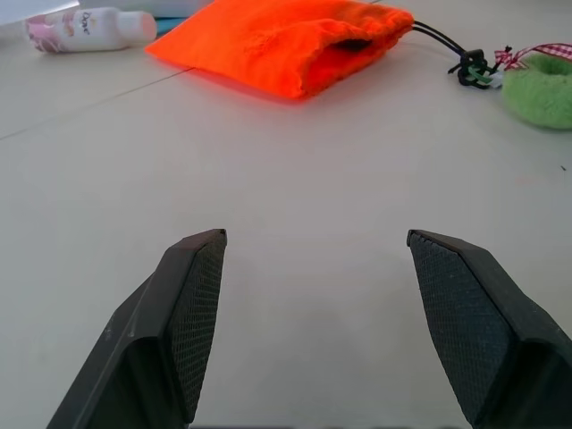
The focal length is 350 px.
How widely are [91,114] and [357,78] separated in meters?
0.196

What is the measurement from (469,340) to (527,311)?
0.51 inches

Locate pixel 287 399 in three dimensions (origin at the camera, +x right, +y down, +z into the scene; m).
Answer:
(0.000, 0.047, 0.089)

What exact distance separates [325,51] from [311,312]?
19.7 centimetres

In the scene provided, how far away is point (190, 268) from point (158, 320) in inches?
0.54

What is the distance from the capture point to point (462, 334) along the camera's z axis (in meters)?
0.072

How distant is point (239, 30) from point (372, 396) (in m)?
0.249

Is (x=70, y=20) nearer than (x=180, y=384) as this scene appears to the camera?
No

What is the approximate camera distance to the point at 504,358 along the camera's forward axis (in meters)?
0.060

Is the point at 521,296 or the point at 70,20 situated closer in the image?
the point at 521,296

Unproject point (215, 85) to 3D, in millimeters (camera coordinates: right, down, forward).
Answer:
(-53, -99, 269)

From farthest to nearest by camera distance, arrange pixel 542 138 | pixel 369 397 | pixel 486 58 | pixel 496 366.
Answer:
pixel 486 58 > pixel 542 138 > pixel 369 397 > pixel 496 366

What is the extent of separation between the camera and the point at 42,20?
1.173 feet

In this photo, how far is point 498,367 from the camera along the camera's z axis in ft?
0.201

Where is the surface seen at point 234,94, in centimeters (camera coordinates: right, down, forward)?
(-3.7, -8.8, 25.5)

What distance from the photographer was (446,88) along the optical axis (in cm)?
22.2

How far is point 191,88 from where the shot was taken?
272 mm

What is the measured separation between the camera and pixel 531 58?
193 mm

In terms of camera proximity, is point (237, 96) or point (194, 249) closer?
point (194, 249)

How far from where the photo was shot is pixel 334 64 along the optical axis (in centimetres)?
24.1

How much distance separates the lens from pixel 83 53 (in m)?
0.370

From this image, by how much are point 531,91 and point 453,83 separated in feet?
0.171

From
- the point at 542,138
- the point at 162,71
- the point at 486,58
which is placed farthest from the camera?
the point at 162,71
